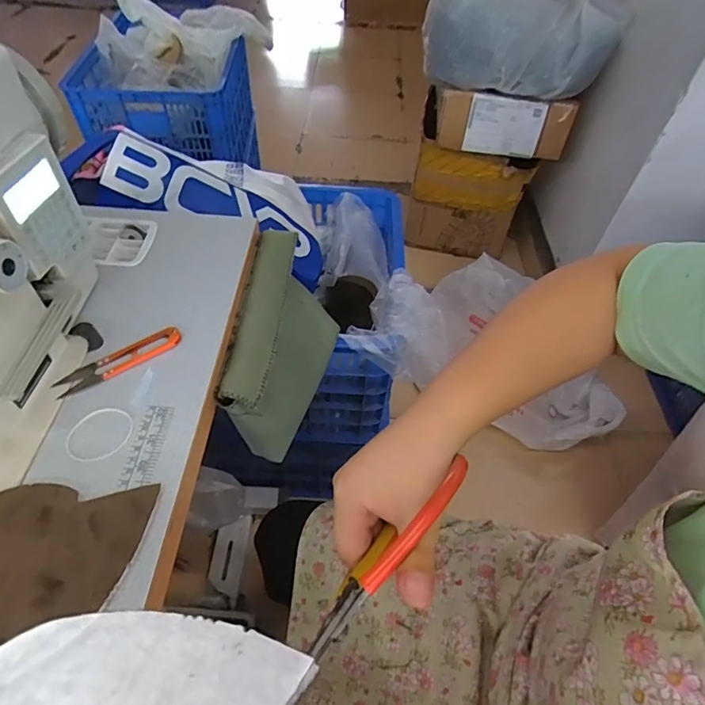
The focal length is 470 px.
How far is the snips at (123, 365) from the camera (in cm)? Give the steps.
Endpoints: (54, 387), (179, 330)
Physical size ≈ 13.1 cm
Size in the image = √((179 − 54)² + (387 − 330)²) = 137 px
Depth = focal length × physical size ÷ size in the image = 470 × 13.1 ÷ 137 = 44.9 cm
